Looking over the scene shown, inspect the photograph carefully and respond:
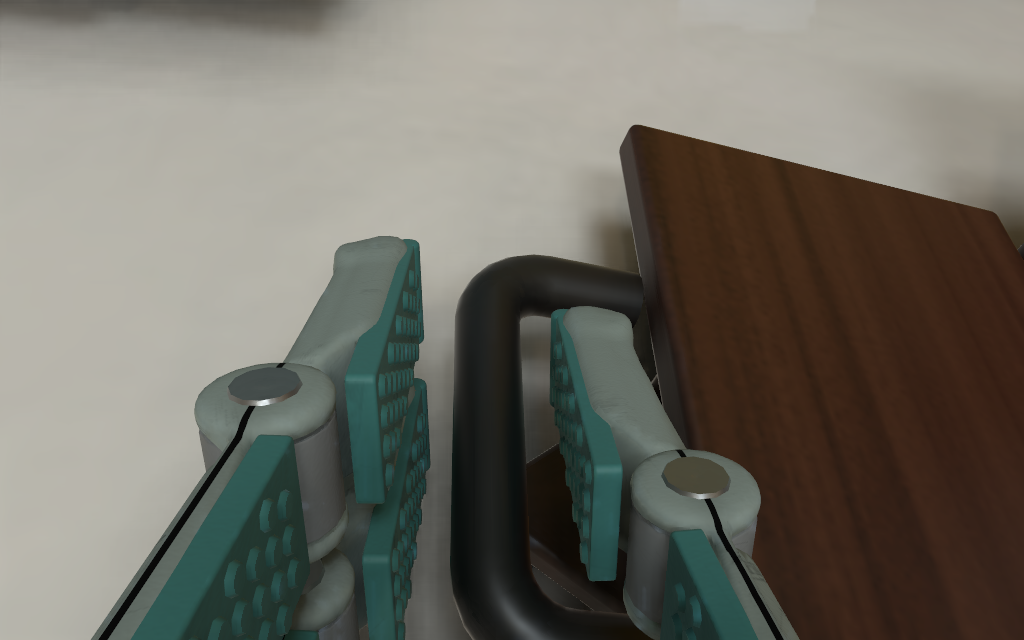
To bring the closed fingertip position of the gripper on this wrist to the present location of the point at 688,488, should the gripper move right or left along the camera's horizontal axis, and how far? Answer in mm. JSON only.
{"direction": "right", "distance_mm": 24}

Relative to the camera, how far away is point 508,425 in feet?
0.44

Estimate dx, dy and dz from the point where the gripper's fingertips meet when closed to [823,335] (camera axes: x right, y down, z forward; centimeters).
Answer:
(6.3, -1.1, 2.7)

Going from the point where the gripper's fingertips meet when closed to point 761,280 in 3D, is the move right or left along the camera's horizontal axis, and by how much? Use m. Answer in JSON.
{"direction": "right", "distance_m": 0.052}

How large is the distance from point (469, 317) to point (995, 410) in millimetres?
102

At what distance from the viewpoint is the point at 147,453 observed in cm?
16.3

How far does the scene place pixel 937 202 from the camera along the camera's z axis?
8.03 inches

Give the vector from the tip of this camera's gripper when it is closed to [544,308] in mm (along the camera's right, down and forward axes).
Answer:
(10, -16, 28)

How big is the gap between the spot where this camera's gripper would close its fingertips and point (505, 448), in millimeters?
7

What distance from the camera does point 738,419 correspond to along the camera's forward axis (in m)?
0.14

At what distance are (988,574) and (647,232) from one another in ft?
0.27

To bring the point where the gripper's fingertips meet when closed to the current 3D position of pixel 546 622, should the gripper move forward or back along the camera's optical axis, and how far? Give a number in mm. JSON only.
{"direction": "back", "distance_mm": 17}

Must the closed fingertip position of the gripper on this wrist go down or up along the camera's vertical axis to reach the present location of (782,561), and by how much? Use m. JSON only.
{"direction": "down", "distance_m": 0.022}

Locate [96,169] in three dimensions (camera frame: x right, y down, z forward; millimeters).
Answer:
(-103, -37, 209)

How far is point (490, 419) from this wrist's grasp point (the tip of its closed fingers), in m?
0.002

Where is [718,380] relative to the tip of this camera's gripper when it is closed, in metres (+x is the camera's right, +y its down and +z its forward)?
(0.039, -0.003, 0.011)

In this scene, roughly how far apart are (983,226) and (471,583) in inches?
6.25

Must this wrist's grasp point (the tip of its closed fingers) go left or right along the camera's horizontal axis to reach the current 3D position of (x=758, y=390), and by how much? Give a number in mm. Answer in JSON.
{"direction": "right", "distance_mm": 46}

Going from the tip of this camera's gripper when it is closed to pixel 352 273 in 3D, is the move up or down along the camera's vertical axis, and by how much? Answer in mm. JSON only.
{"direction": "up", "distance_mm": 21}

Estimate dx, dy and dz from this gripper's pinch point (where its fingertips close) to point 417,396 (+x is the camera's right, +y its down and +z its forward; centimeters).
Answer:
(-1.2, -0.1, 1.1)
